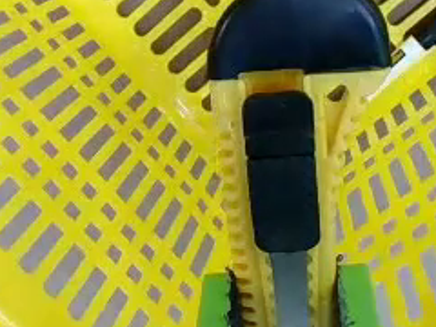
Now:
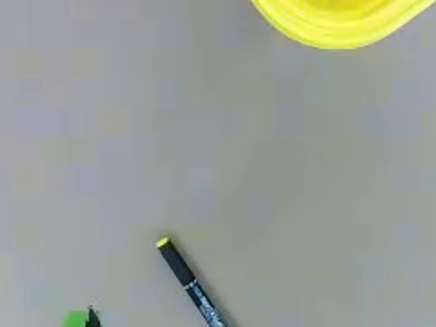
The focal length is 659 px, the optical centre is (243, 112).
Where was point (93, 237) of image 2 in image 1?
out of view
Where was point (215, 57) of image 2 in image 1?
hidden
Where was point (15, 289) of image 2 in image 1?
out of view
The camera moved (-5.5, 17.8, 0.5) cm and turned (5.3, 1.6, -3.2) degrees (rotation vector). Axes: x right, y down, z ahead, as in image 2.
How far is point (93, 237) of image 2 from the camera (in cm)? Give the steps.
In image 1: out of view, so can't triangulate
Estimated depth ≈ 42.3 cm
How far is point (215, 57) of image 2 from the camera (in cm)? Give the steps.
In image 1: hidden, so can't triangulate
Estimated depth ≈ 38.9 cm
